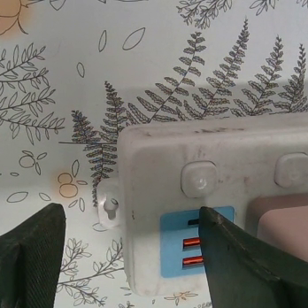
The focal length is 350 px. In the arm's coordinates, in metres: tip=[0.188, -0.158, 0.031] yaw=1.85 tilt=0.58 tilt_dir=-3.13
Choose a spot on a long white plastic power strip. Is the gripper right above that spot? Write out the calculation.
Long white plastic power strip: at (273, 141)
Where the gripper would land: (130, 212)
Offset right in the picture: about 0.059 m
Offset up in the picture: about 0.030 m
Picture right, in the arm's axes = (cos(yaw), sin(yaw)) = (cos(1.85), sin(1.85)) = (-0.276, 0.961)
Picture up, in the arm's axes = (-sin(yaw), cos(yaw)) = (-0.961, -0.276)
Move = offset right * picture right + offset up * picture up = 0.059 * (-0.276, 0.961) + 0.030 * (-0.961, -0.276) = (-0.045, 0.048) m
New position = tip + move = (0.188, -0.158) + (-0.045, 0.048) = (0.143, -0.110) m
Distance to move = sqrt((-0.045)^2 + 0.048^2) = 0.066 m
Lined up (within 0.02 m)? 0.066 >= 0.02, so no
